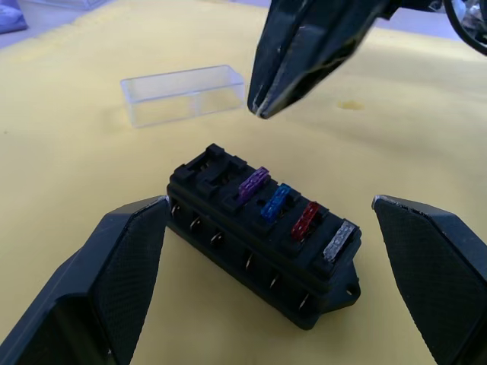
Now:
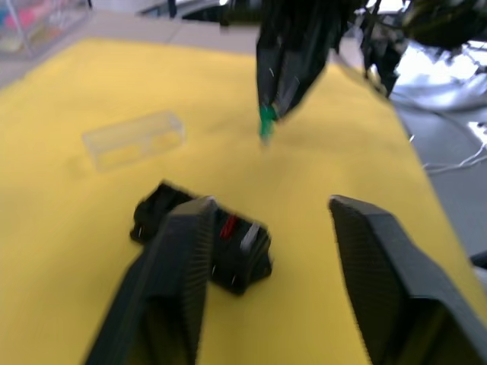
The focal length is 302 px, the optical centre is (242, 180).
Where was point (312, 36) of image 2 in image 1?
moved
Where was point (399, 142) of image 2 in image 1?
out of view
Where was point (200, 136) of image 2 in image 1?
hidden
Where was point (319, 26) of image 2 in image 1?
moved
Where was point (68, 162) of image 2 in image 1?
[102, 112]
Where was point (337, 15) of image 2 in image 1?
moved
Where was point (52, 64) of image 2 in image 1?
[105, 11]
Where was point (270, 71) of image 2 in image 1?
moved
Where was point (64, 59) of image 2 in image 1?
[118, 8]
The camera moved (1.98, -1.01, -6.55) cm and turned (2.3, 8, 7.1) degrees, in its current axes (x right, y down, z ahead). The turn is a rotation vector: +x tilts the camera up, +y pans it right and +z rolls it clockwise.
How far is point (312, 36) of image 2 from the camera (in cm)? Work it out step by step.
In image 1: it moved, so can't triangulate
Depth ≈ 13.8 cm
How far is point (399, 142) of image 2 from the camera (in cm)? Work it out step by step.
In image 1: out of view, so can't triangulate
Depth ≈ 34.8 cm
